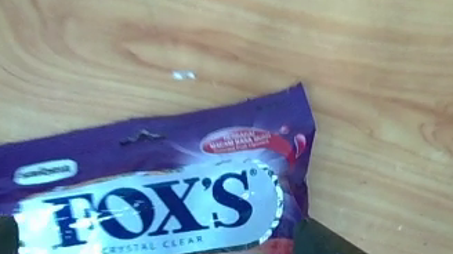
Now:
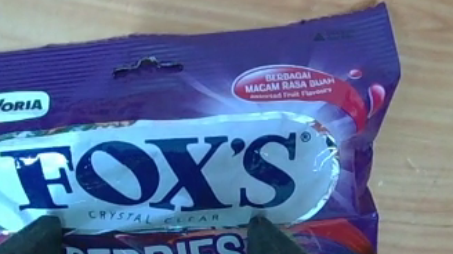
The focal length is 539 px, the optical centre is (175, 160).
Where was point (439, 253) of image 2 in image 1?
[401, 74]
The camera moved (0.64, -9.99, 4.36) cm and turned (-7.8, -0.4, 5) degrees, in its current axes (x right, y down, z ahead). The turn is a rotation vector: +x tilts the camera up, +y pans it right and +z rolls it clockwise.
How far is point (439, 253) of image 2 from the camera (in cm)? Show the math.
Match in image 1: (401, 74)
Lens distortion: small
Corrected for the turn = (401, 74) rotated by (7.8, 0.4, -5) degrees = (401, -24)
Disparity in y = -24 - 253 = -277 px
Pixels from centre = -24 - 160 = -184 px
Depth = (focal length * move down - pixels from centre * move ahead) / disparity = (539 * (-9.99) - (-184) * 4.36) / (-277) = (-5384.61 - (-802.24)) / (-277) = -4582.37 / (-277) = 16.5 cm
